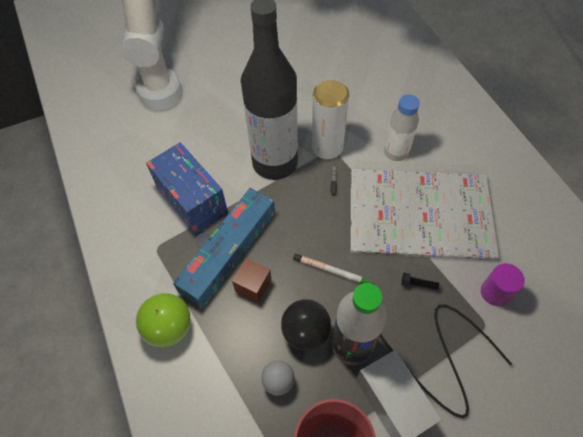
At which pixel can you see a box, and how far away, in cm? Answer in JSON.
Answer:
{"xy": [225, 248], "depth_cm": 72.6}

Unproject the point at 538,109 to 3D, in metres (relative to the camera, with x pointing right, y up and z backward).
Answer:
(0.864, 0.380, -1.782)

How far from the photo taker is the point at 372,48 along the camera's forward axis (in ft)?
3.208

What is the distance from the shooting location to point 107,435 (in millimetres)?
1278

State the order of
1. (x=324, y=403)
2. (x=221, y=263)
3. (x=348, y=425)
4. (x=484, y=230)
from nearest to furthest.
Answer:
(x=324, y=403) < (x=348, y=425) < (x=221, y=263) < (x=484, y=230)

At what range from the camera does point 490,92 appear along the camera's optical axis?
182.6cm

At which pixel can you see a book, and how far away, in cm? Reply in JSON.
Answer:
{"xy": [422, 215], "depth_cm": 78.1}

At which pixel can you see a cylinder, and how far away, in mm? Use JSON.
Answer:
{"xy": [502, 284], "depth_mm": 677}

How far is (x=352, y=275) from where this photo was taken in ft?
2.403

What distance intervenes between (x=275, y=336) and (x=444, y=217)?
0.314 meters

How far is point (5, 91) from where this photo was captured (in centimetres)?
166.3

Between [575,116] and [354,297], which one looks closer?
[354,297]

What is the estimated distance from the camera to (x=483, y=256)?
0.745m

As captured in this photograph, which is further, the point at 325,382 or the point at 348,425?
the point at 325,382

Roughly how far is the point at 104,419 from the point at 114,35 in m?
0.927

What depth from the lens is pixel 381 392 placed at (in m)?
0.606

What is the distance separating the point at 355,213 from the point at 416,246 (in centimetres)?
10.4

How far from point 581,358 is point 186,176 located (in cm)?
60.1

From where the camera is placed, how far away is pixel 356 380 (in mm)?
665

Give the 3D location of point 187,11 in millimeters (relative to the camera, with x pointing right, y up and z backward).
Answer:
(-213, 423, -1040)
